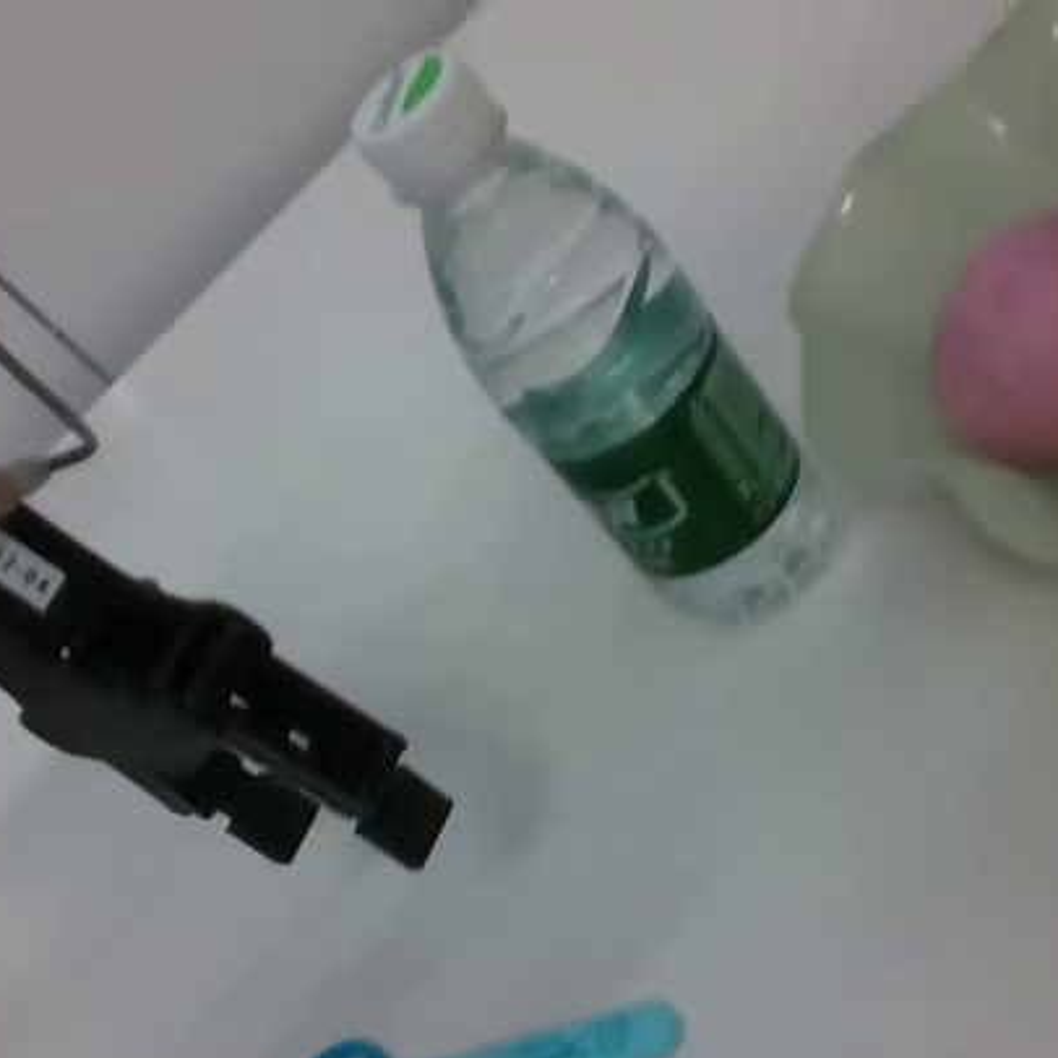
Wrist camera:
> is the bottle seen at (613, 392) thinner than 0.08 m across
Yes
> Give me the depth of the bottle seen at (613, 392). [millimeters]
390 mm
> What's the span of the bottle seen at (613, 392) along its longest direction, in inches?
7.0 in
